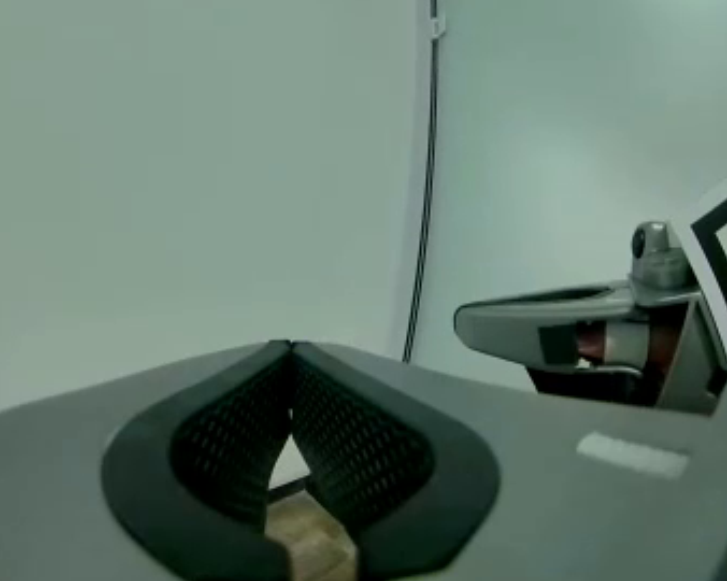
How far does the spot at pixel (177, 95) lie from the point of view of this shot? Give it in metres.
0.492 m

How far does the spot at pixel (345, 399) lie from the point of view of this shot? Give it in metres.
0.089 m

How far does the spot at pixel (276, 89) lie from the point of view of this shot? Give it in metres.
0.641 m

